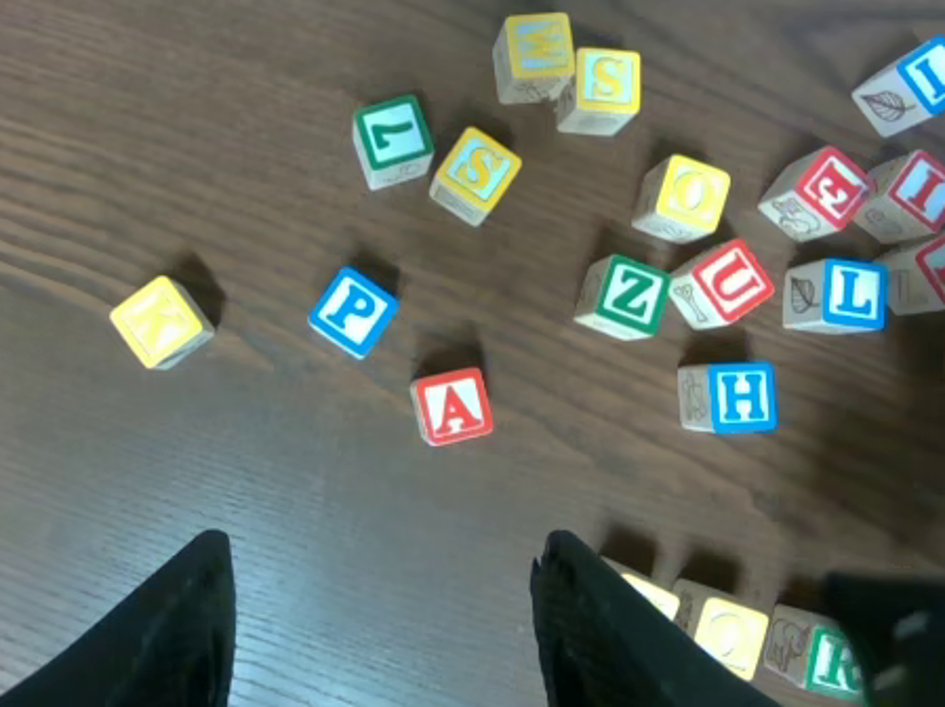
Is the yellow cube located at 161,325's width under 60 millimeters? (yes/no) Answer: yes
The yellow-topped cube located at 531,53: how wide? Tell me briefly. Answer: Looks like 36 millimeters.
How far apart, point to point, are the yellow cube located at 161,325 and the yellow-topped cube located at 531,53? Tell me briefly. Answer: It comes to 208 millimeters.
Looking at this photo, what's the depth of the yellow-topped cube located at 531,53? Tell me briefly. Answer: I'd estimate 315 millimeters.
